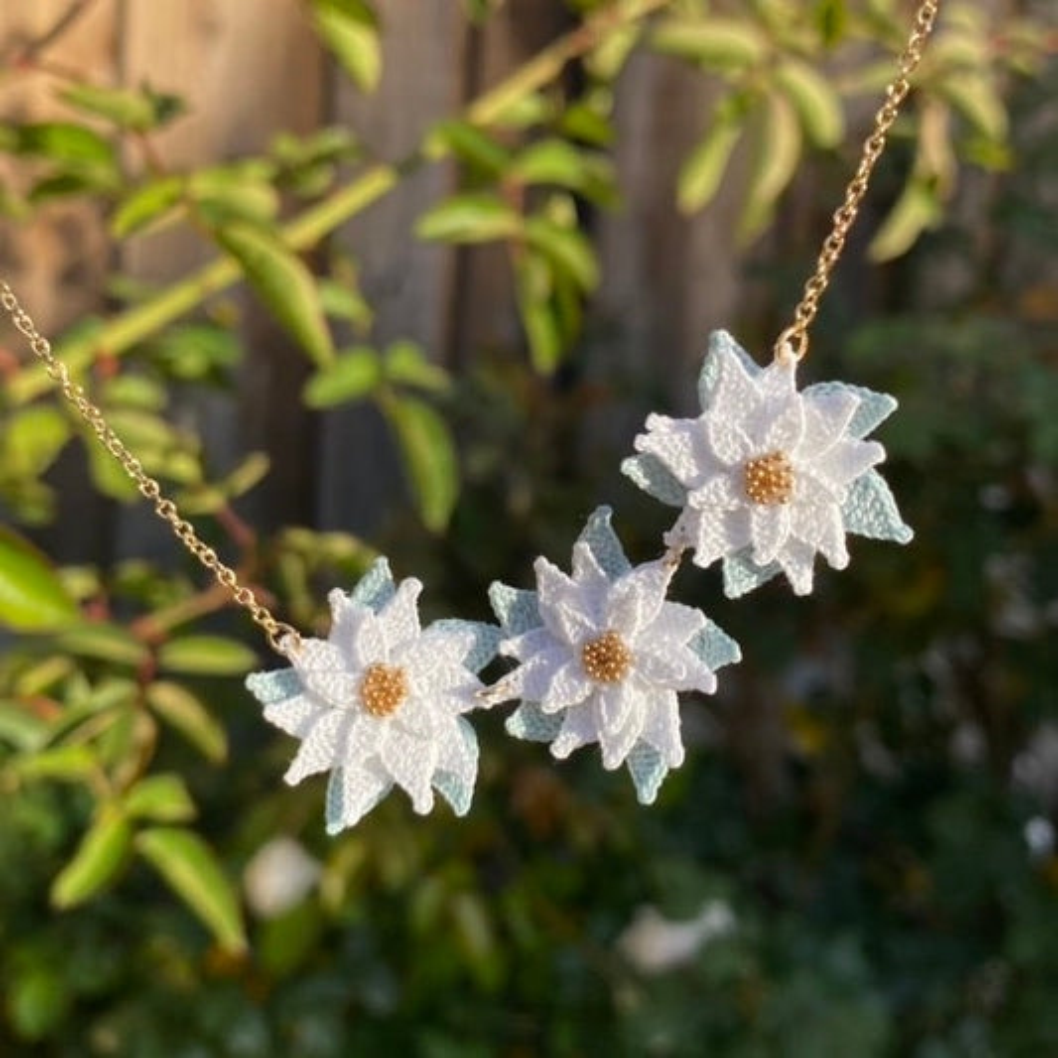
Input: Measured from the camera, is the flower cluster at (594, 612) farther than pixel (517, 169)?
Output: no
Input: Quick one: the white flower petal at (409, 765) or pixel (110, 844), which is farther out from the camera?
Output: Farther: pixel (110, 844)
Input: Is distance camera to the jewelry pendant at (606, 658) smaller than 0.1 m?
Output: no
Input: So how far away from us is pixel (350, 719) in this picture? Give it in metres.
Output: Approximately 0.244 m.
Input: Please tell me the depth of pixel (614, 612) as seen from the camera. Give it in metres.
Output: Estimated at 0.240 m.
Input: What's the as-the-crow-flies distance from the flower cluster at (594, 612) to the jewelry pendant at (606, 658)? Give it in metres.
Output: About 0.004 m, straight-line.
